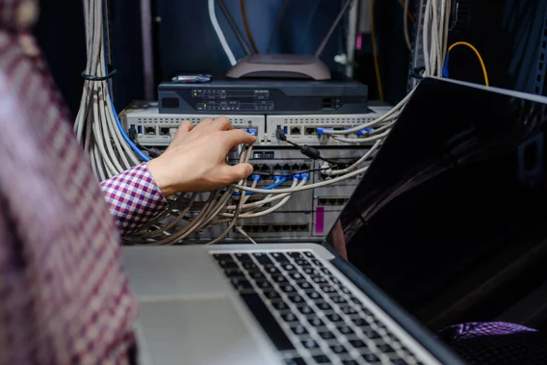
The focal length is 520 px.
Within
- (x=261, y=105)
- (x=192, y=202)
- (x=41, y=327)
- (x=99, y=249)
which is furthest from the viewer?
(x=261, y=105)

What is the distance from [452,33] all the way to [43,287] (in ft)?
4.43

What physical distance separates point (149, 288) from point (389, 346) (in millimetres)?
230

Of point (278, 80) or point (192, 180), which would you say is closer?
point (192, 180)

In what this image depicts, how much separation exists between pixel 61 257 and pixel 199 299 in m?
0.24

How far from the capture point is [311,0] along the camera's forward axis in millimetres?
1586

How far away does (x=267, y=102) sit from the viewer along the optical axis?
120 cm

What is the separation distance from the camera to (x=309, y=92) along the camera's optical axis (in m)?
1.20

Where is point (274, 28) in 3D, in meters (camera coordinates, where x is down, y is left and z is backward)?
(-0.47, 0.00, -1.60)

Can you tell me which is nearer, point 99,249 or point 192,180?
point 99,249

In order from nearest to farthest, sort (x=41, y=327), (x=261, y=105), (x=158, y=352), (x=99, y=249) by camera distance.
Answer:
(x=41, y=327), (x=99, y=249), (x=158, y=352), (x=261, y=105)

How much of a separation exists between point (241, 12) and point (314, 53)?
257 millimetres

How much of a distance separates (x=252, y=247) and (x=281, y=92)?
616 millimetres

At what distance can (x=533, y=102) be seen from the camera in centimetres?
53

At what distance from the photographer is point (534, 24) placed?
1215 millimetres

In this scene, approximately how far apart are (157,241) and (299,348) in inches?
26.1

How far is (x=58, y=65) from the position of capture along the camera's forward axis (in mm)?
1076

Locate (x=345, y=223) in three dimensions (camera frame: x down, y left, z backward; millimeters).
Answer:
(54, -94, -690)

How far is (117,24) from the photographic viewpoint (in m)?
1.34

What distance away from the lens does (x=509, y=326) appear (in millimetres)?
668

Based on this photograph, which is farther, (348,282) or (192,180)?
(192,180)

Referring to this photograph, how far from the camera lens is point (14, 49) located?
0.93ft

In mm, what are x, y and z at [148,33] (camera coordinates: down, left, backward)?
(-420, 351, -1470)
